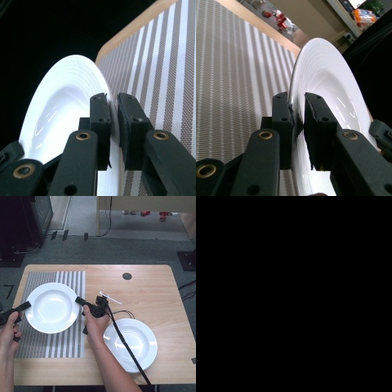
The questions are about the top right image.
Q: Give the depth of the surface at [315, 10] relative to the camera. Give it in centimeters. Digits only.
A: 168.8
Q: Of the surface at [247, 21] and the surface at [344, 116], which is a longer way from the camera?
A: surface at [247, 21]
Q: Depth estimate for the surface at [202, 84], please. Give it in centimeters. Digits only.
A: 19.4
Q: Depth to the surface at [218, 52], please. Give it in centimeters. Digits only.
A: 23.9
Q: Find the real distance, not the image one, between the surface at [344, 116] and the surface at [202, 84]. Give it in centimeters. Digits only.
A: 17.3
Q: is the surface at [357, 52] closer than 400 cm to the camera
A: yes
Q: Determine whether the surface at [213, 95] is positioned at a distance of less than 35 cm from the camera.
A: yes
